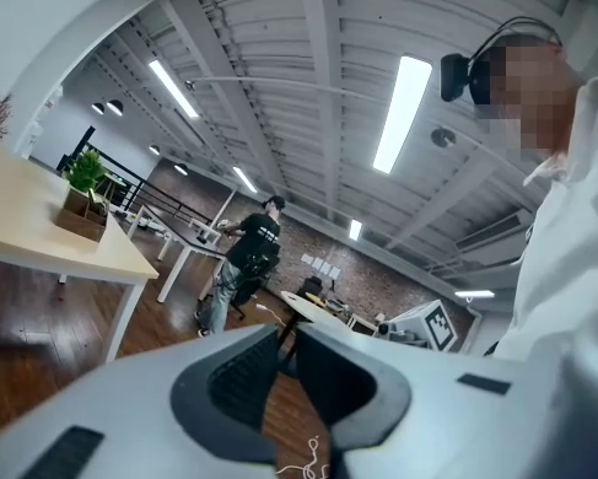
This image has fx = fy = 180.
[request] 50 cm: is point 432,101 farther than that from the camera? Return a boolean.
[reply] True
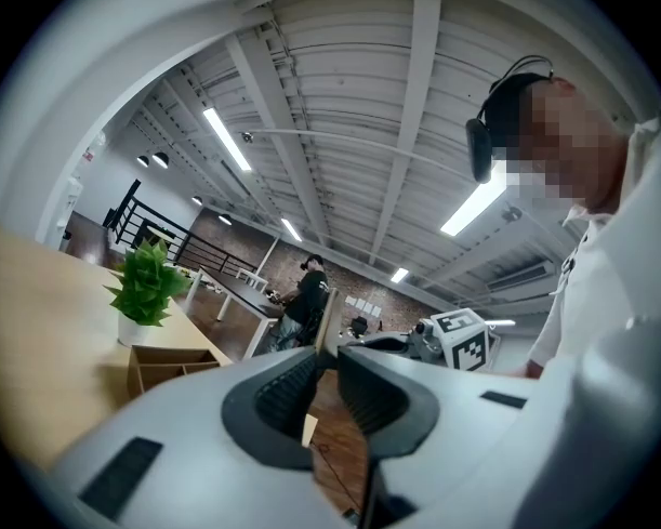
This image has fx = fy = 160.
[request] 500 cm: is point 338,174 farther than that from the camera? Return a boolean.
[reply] False
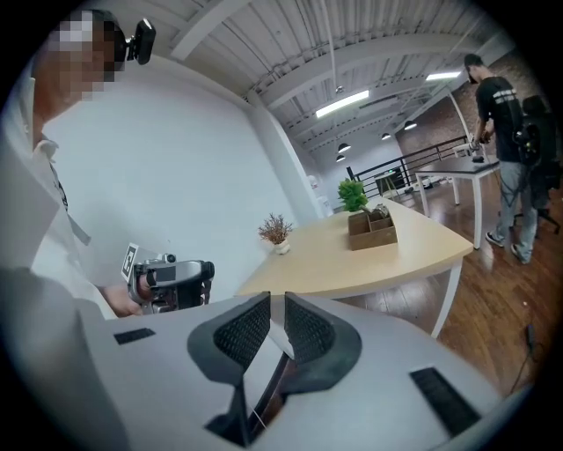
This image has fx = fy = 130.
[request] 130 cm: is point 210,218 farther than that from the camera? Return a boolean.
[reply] False
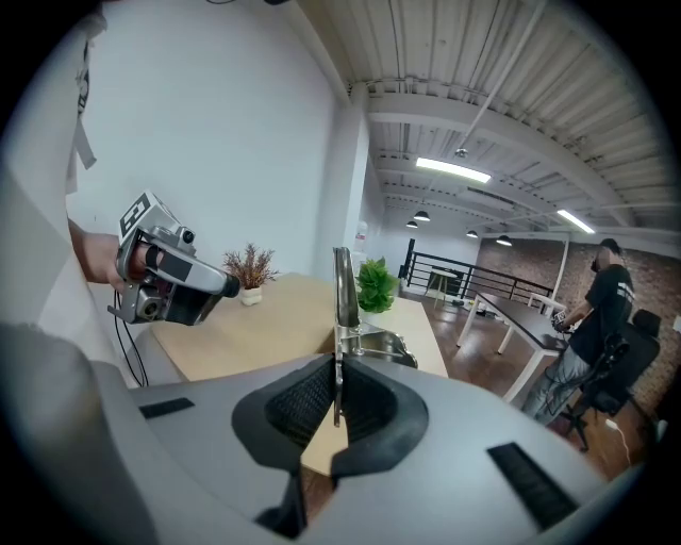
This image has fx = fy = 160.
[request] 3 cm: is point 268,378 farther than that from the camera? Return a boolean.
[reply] True
